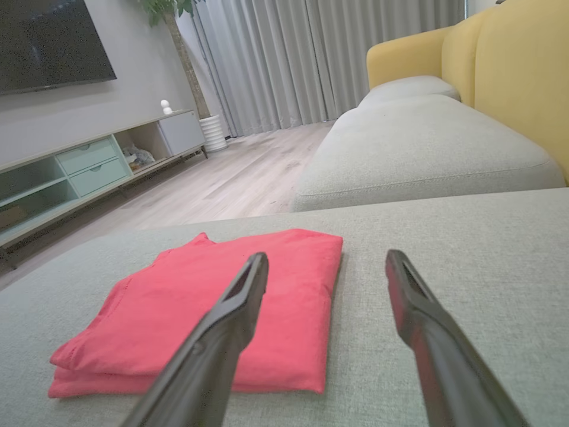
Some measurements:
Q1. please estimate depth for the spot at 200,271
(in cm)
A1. approx. 27.5 centimeters

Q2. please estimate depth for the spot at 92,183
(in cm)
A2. approx. 212.1 centimeters

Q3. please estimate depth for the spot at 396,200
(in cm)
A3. approx. 56.0 centimeters

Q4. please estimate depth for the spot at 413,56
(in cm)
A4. approx. 234.2 centimeters

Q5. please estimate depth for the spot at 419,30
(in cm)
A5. approx. 295.6 centimeters

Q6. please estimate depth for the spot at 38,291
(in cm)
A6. approx. 43.6 centimeters

